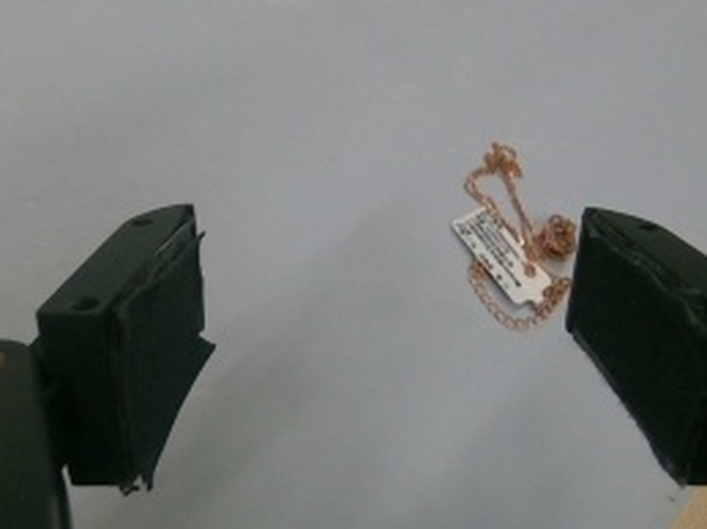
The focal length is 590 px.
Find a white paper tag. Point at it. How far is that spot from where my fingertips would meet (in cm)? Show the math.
Where the fingertips would meet: at (375, 236), depth ≈ 10.8 cm
White paper tag: at (484, 235), depth ≈ 17.1 cm
Forward = object depth − fingertip depth = 17.1 − 10.8 = 6.3 cm
Right of the fingertips ≈ 3.4 cm
Down from the fingertips ≈ -0.3 cm
Straight-line distance = √(forward² + right² + down²) = √(6.3² + 3.4² + (-0.3)²) = 7.2 cm
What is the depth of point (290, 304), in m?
0.151
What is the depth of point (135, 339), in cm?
7.6
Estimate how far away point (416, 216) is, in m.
0.170
